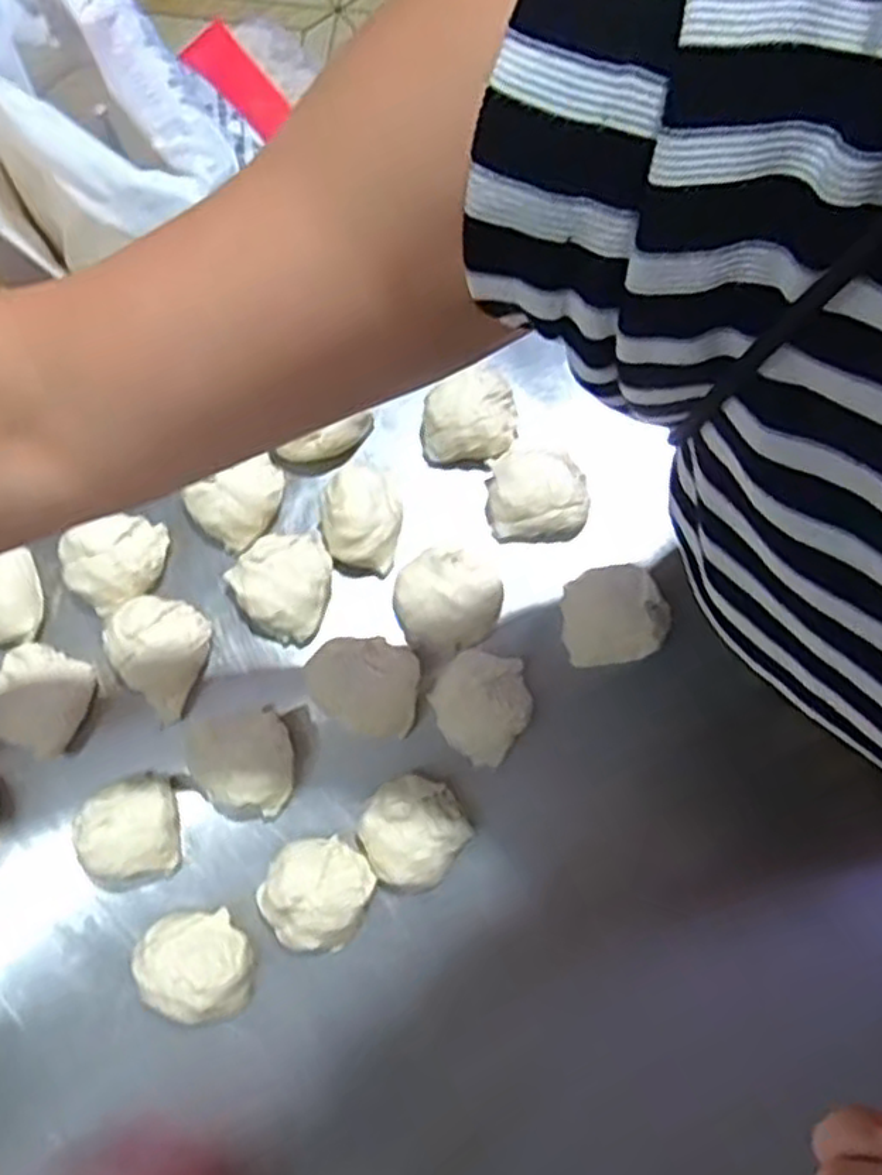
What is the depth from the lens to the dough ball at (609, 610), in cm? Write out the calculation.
Edges: (561, 616), (671, 616)
Physical size across the view ≈ 7.6 cm
Apparent size = 671 − 561 = 110 px
Focal length ≈ 870 px
Depth = focal length × physical size / apparent size = 870 × 7.6 / 110 = 60.1 cm
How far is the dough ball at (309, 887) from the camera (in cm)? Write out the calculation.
Edges: (256, 892), (375, 892)
Physical size across the view ≈ 7.8 cm
Apparent size = 375 − 256 = 119 px
Depth = focal length × physical size / apparent size = 870 × 7.8 / 119 = 57.0 cm
